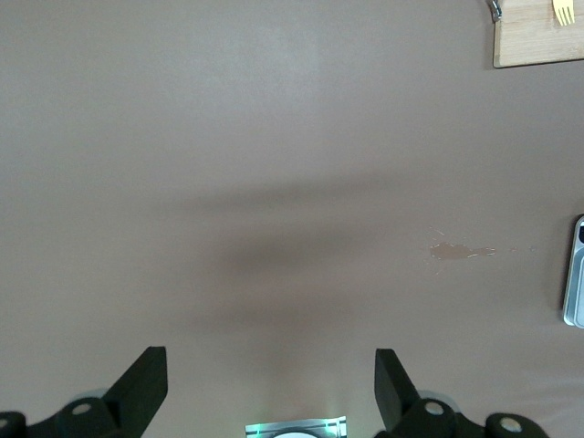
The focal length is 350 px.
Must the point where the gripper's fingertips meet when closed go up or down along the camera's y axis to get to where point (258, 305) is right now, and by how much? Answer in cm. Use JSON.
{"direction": "down", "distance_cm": 7.7}

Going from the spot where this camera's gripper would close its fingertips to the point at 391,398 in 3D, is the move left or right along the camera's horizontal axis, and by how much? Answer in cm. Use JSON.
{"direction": "right", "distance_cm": 4.4}

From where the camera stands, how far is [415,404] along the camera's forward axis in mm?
110

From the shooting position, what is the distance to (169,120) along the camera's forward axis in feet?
1.67

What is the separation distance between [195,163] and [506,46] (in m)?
0.48

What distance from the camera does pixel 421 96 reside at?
1.681ft

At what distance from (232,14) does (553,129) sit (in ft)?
1.64

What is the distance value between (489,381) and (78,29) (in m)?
0.89

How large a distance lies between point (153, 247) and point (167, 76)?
0.26m

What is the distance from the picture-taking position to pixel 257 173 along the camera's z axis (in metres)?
0.54

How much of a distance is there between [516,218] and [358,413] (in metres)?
0.46

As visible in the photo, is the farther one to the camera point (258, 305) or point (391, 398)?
point (258, 305)

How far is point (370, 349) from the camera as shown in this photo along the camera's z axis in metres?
0.63

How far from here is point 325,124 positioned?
51.9 cm

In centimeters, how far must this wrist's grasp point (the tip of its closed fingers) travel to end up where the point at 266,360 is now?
50.4

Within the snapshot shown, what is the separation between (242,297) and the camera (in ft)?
1.95

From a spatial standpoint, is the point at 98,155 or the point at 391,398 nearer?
the point at 391,398

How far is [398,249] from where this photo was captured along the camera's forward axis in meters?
0.58

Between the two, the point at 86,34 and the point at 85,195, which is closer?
the point at 86,34

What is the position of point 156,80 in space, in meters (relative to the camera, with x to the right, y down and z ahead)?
(-0.194, -0.200, 0.493)

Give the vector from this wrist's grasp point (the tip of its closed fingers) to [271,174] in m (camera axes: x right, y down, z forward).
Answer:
(-0.025, -0.135, 0.373)

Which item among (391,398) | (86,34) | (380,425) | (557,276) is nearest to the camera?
(391,398)

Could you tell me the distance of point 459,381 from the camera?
0.66 m

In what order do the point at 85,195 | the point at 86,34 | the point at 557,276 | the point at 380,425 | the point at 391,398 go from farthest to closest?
the point at 380,425, the point at 557,276, the point at 85,195, the point at 86,34, the point at 391,398

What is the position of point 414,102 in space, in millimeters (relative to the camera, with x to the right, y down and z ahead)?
(175, -176, 515)

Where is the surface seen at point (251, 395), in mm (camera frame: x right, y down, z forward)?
(-81, 320, 653)

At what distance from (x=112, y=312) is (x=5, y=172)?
0.874 ft
